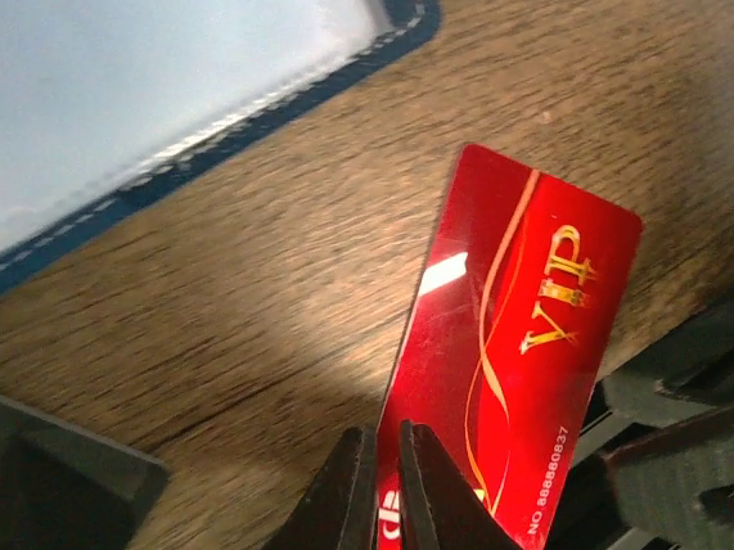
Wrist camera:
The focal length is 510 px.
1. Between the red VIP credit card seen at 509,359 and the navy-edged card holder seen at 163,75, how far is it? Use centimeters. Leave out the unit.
8
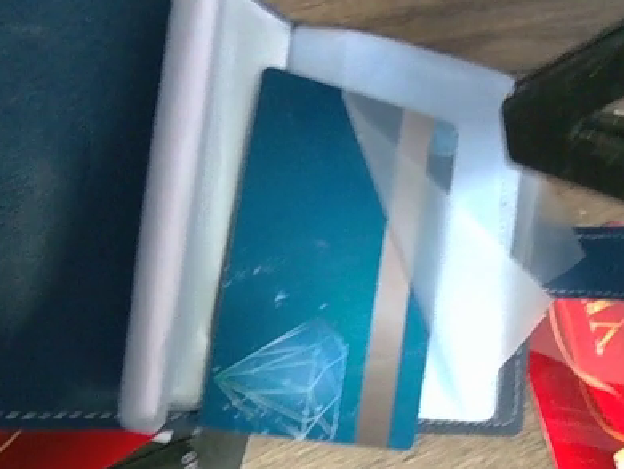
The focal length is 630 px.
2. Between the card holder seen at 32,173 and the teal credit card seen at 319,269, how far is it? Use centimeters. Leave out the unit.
6
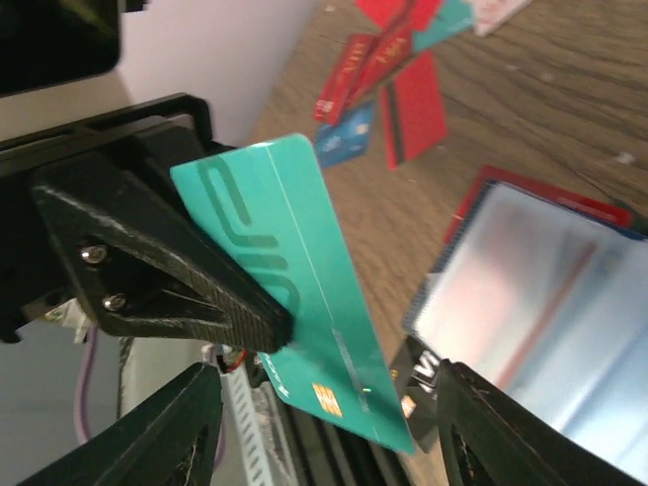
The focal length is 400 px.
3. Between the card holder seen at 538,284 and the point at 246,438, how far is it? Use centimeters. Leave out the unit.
30
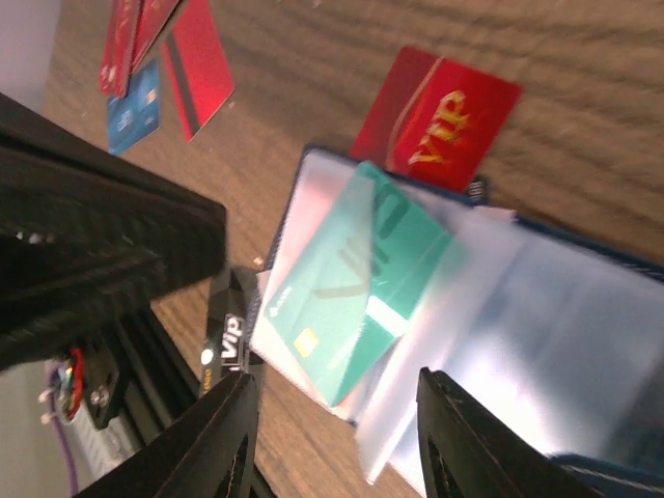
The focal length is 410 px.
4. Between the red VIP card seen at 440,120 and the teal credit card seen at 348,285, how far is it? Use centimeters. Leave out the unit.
7
